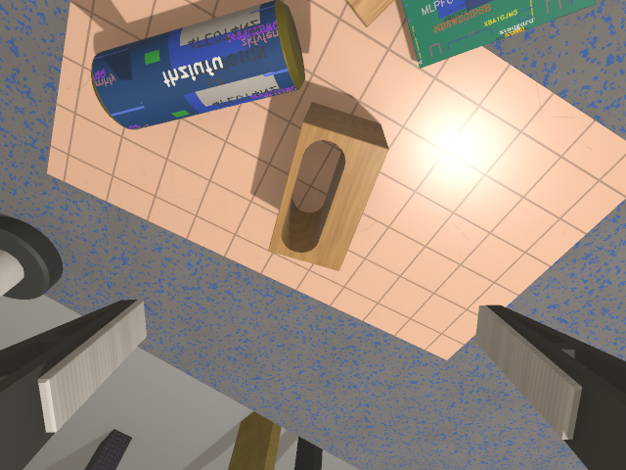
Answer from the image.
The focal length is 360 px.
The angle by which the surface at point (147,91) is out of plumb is 83 degrees.
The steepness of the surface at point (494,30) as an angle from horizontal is 21 degrees.
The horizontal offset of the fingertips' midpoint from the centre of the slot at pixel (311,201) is 3 centimetres.
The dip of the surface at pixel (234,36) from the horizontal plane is 29 degrees.
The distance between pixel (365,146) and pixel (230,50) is 10 centimetres.
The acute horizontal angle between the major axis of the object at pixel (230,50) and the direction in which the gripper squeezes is 14 degrees.
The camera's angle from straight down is 31 degrees.
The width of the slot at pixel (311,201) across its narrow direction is 3 centimetres.
